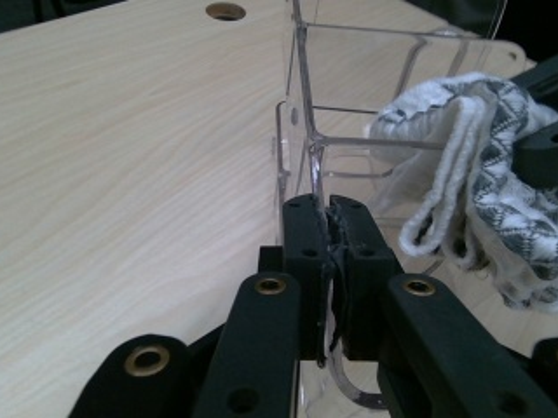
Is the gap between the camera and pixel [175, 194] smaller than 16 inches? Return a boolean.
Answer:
True
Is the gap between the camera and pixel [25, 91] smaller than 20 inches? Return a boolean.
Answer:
True
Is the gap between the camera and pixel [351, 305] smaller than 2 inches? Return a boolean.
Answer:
False
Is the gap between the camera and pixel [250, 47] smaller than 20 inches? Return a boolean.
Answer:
True
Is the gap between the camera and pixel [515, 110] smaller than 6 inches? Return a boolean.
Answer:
True
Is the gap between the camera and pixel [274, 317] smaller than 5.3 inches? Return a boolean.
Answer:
True
